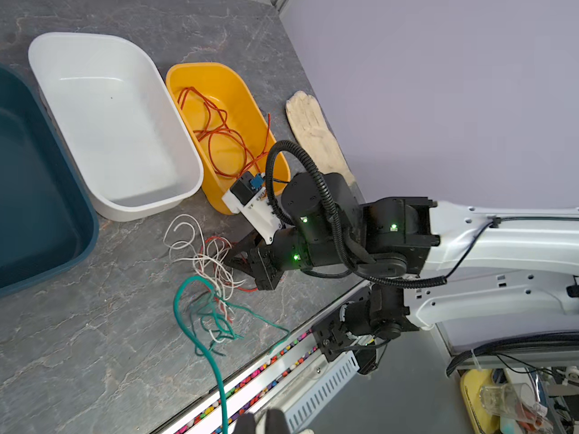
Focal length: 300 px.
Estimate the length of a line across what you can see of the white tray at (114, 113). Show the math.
True size ≈ 25.4 cm
Edge pixels: (78, 33), (160, 211)
Size in pixels = √((160 - 78)² + (211 - 33)²) = 196 px
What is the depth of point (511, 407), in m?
0.754
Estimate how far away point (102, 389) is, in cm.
36.4
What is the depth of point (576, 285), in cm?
34.3
